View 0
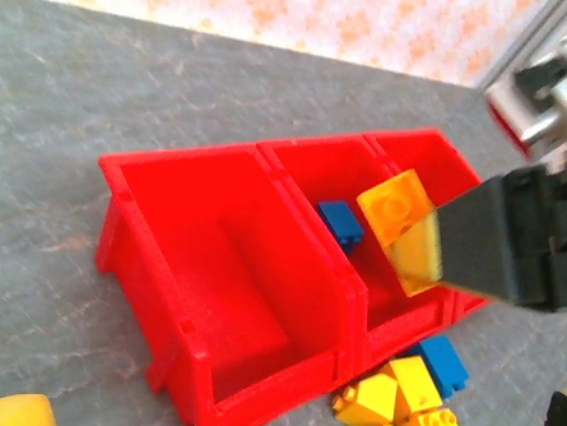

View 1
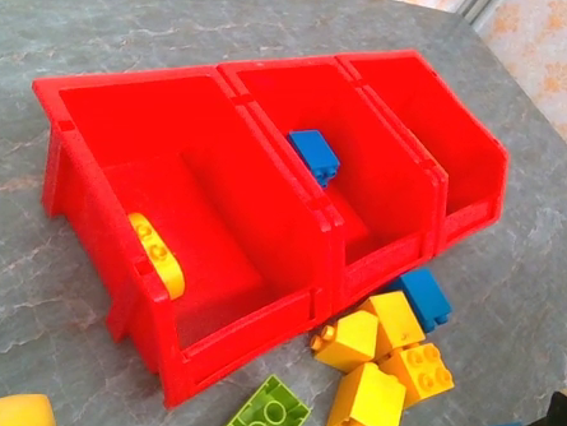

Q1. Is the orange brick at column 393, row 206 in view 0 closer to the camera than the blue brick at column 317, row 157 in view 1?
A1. yep

